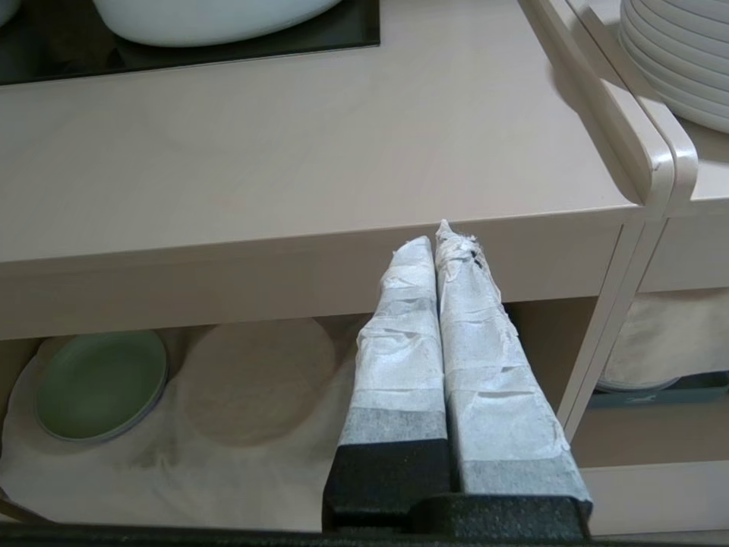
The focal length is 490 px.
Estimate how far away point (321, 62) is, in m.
0.435
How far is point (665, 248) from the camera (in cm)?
31.4
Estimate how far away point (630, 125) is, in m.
0.297
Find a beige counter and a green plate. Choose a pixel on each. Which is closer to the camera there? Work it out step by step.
Beige counter: at (247, 167), depth ≈ 34.0 cm
Green plate: at (99, 384), depth ≈ 72.6 cm
Compare the depths: 34.0 < 72.6
Closer: beige counter
